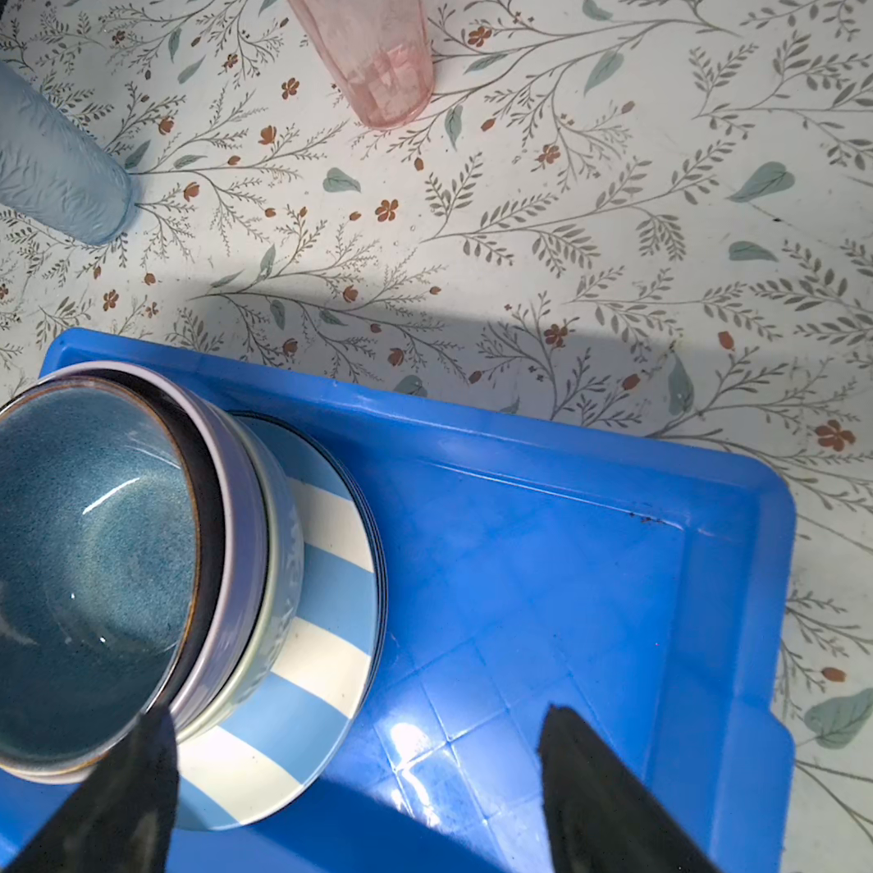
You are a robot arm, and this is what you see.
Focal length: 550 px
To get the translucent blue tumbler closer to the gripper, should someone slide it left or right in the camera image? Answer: right
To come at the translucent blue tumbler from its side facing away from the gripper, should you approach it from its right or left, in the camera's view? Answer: left
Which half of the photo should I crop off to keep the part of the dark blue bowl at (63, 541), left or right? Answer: right
